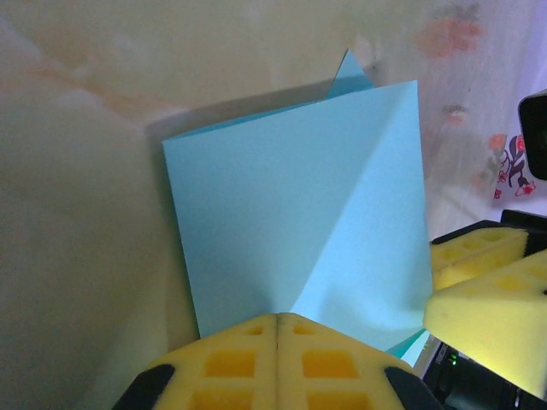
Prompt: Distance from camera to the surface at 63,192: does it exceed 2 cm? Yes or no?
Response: Yes

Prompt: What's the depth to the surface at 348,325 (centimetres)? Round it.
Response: 11 cm, roughly.

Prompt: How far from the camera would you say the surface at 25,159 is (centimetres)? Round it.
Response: It's roughly 4 cm from the lens.

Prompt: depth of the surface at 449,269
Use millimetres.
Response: It's roughly 139 mm from the lens.

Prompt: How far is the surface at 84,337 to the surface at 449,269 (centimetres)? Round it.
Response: Estimated: 13 cm.

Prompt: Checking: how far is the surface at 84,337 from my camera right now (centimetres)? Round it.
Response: I'd estimate 6 cm.

